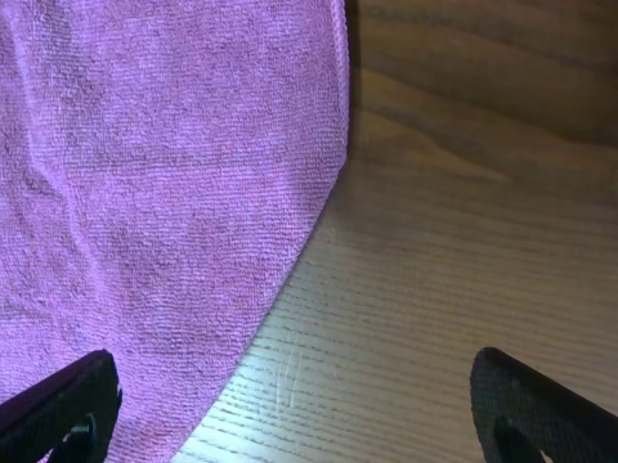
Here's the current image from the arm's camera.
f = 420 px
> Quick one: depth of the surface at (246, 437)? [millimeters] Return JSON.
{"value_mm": 192}
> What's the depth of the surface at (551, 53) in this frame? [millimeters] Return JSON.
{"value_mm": 159}
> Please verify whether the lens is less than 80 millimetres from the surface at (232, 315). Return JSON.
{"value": false}
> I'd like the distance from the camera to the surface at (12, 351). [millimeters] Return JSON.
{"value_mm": 194}
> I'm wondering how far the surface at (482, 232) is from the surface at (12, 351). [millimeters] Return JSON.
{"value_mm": 222}
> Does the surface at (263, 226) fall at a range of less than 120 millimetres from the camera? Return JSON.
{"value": false}
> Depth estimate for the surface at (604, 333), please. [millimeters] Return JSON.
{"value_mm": 172}
